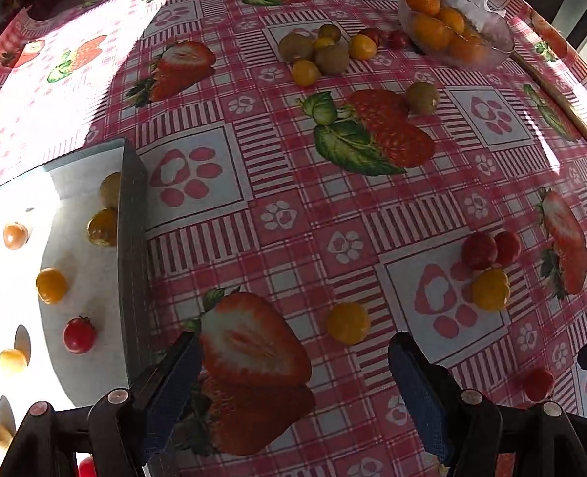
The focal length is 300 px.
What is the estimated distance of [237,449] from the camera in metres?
0.12

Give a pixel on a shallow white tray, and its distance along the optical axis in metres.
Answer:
(63, 186), 0.164 metres

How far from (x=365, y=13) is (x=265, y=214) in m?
0.27

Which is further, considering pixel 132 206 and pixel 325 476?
pixel 132 206

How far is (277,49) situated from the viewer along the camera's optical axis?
8.90 inches

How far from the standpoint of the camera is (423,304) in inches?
5.96

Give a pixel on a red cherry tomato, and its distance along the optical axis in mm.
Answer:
(79, 335), 125 mm

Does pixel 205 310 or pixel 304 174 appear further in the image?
pixel 304 174

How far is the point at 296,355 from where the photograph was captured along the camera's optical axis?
143 millimetres

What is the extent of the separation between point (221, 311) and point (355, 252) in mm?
78

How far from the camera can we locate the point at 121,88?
0.21 metres

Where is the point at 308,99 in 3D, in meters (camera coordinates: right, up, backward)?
(0.011, 0.101, -0.202)

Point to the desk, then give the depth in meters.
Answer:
(292,195), 0.174 meters

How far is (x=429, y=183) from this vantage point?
0.18m

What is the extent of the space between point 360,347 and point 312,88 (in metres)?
0.18

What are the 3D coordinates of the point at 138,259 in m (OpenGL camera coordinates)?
(-0.082, -0.011, -0.145)

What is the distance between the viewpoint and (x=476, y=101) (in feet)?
0.70

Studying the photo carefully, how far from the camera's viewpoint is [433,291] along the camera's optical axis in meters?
0.15

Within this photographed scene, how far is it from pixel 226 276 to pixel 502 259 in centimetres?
16.1

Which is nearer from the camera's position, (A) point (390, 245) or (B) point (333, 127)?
(A) point (390, 245)

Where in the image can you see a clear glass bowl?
(487, 47)
